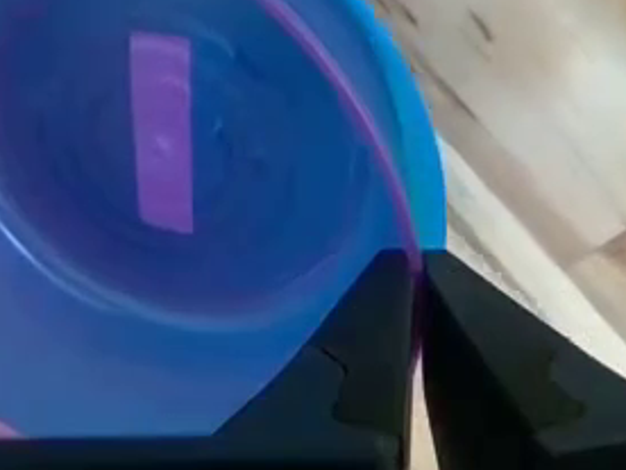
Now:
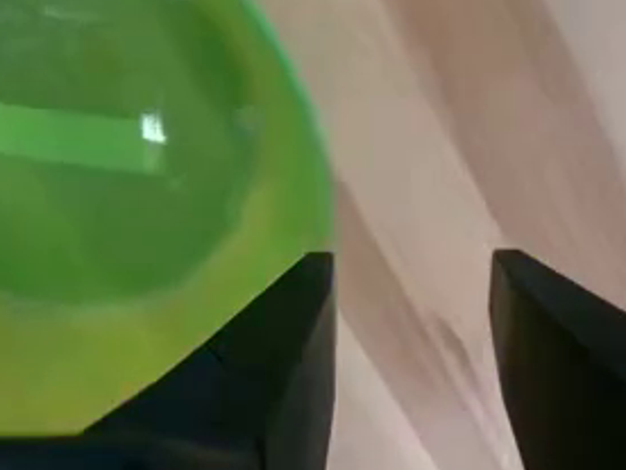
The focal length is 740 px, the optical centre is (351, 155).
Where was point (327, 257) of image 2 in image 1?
on the gripper
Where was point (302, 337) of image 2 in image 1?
on the gripper
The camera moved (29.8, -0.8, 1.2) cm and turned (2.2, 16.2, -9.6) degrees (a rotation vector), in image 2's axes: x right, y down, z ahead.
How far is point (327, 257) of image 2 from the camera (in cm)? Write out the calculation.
In image 1: it moves with the camera, so can't triangulate
Depth ≈ 10.4 cm
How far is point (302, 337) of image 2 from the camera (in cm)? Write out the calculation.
In image 1: it moves with the camera, so can't triangulate
Depth ≈ 7.6 cm
